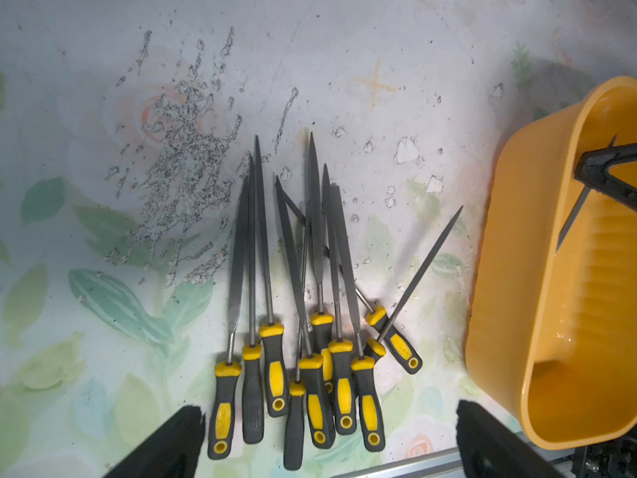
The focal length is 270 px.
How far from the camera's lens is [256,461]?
0.642ft

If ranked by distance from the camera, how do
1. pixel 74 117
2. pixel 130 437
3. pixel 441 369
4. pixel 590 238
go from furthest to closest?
pixel 590 238 → pixel 441 369 → pixel 130 437 → pixel 74 117

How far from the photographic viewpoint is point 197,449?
87mm

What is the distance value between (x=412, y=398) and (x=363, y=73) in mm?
244

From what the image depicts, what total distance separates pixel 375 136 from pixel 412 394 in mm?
202

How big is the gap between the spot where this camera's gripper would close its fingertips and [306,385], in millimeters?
97

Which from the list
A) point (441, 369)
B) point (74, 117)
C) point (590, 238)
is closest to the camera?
point (74, 117)

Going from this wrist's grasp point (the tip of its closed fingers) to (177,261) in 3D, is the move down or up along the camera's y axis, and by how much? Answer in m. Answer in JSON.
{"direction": "up", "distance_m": 0.041}

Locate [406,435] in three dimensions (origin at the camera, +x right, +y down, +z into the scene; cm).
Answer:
(7.8, 16.2, 22.6)

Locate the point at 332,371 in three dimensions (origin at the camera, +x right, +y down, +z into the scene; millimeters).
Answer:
(10, 89, 187)

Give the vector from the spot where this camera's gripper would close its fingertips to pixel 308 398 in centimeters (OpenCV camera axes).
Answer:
(-1.1, 4.8, 8.7)

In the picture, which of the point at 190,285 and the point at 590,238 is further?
the point at 590,238

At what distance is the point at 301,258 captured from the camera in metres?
0.19

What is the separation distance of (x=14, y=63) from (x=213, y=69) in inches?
3.59

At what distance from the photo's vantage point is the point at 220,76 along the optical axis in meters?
0.17

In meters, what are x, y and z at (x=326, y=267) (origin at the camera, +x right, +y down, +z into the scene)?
(0.006, 0.020, 0.195)

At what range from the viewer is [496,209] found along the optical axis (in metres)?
0.21

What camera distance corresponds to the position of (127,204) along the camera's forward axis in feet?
0.53

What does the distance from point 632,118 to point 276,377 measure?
31.2 cm

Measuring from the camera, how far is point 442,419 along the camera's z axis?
0.23m

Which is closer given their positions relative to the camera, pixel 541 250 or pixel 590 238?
pixel 541 250

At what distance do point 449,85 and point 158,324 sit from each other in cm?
25.9

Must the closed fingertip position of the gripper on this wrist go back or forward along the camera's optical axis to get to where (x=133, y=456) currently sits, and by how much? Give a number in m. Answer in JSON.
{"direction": "back", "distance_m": 0.024}

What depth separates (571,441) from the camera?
0.19 m

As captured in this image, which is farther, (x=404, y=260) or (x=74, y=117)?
(x=404, y=260)

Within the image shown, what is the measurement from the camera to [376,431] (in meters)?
0.18

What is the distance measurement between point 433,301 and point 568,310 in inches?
6.34
